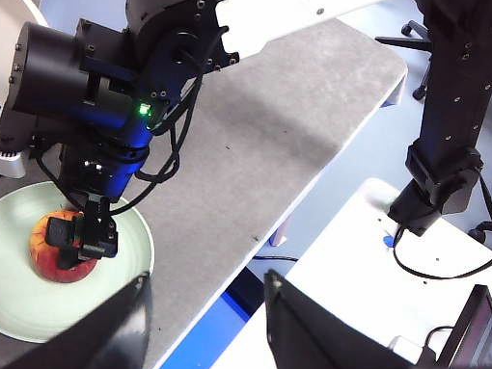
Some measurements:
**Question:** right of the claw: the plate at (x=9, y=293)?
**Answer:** no

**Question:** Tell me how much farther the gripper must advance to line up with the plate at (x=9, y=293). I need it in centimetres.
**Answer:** 29.4

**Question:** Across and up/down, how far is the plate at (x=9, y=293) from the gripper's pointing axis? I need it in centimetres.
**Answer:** left: 21.1, down: 18.7

